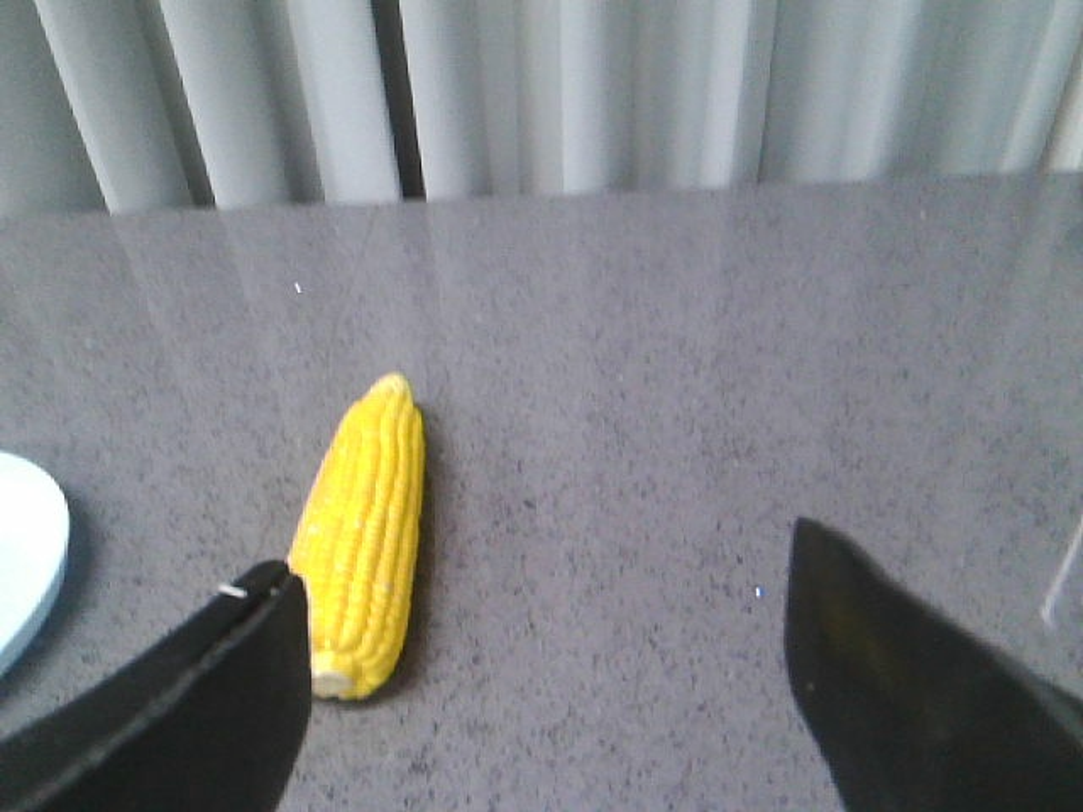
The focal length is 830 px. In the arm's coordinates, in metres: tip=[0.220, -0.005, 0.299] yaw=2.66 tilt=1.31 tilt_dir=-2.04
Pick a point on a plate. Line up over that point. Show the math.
Plate: pixel (31, 498)
Going straight down, the gripper lands: below the image
Offset right in the image ≈ -0.255 m
Offset up in the image ≈ 0.214 m
Image right, in the arm's axes = (cos(yaw), sin(yaw)) = (cos(2.66), sin(2.66)) = (-0.886, 0.463)
Image up, in the arm's axes = (-sin(yaw), cos(yaw)) = (-0.463, -0.886)
Move = offset right × image right + offset up × image up = -0.255 × (-0.886, 0.463) + 0.214 × (-0.463, -0.886) = (0.127, -0.308) m
Goal = tip + move = (0.220, -0.005) + (0.127, -0.308) = (0.347, -0.313) m
Distance to move = √(0.127² + (-0.308)²) = 0.333 m
Lined up before moving (within 0.02 m)? 0.333 ≥ 0.02, so no
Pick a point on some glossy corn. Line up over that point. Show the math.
Glossy corn: pixel (356, 542)
Going straight down, the gripper lands: below the image
Offset right in the image ≈ -0.086 m
Offset up in the image ≈ 0.154 m
Image right, in the arm's axes = (cos(yaw), sin(yaw)) = (cos(2.66), sin(2.66)) = (-0.886, 0.463)
Image up, in the arm's axes = (-sin(yaw), cos(yaw)) = (-0.463, -0.886)
Move = offset right × image right + offset up × image up = -0.086 × (-0.886, 0.463) + 0.154 × (-0.463, -0.886) = (0.005, -0.176) m
Goal = tip + move = (0.220, -0.005) + (0.005, -0.176) = (0.225, -0.181) m
Distance to move = √(0.005² + (-0.176)²) = 0.176 m
Lined up before moving (within 0.02 m)? 0.176 ≥ 0.02, so no
